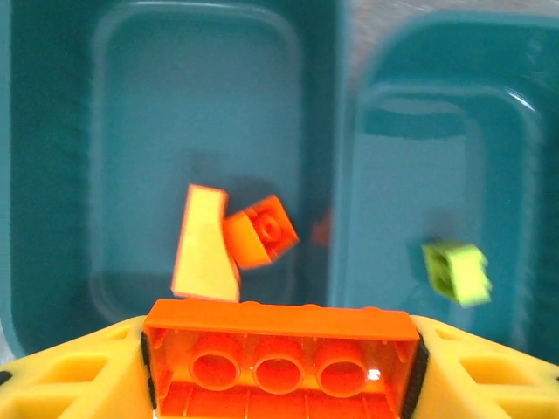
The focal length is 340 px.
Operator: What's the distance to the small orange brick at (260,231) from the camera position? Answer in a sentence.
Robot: Measured from the camera, the small orange brick at (260,231) is 20.9 centimetres away.
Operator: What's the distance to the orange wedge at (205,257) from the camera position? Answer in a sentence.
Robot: Measured from the camera, the orange wedge at (205,257) is 20.0 centimetres away.
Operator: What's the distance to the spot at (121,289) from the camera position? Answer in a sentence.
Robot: Measured from the camera, the spot at (121,289) is 22.9 centimetres away.
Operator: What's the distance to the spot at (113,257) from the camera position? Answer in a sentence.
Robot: Measured from the camera, the spot at (113,257) is 22.7 centimetres away.
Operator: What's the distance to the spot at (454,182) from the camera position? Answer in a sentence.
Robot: Measured from the camera, the spot at (454,182) is 24.1 centimetres away.
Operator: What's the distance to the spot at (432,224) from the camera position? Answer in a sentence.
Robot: Measured from the camera, the spot at (432,224) is 24.1 centimetres away.
